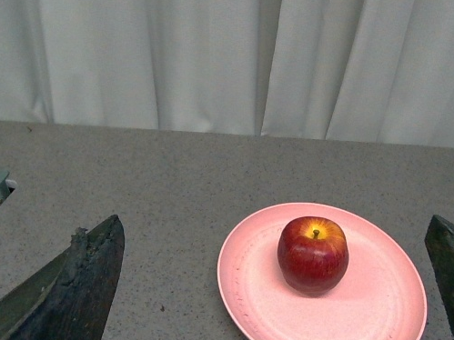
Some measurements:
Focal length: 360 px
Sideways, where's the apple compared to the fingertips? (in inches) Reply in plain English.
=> 2.6 in right.
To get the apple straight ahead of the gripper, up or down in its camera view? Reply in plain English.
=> Go down to aim at the apple.
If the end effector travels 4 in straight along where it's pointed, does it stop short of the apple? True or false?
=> true
